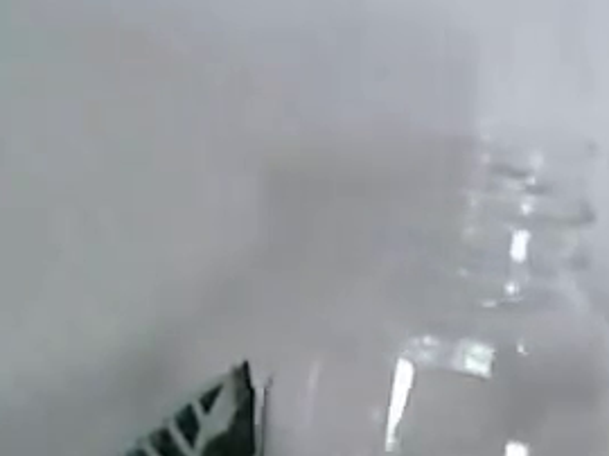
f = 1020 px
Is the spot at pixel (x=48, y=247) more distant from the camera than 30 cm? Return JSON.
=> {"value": false}
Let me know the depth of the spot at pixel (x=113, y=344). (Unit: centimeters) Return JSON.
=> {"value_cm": 14.5}
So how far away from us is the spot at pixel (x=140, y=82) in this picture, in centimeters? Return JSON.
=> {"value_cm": 13.5}
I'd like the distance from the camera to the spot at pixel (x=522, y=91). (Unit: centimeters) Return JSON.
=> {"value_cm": 12.6}
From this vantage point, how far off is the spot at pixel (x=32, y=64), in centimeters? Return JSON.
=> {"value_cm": 13.8}
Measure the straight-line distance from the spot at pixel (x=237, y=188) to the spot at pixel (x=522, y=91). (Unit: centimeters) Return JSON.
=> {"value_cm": 3.9}
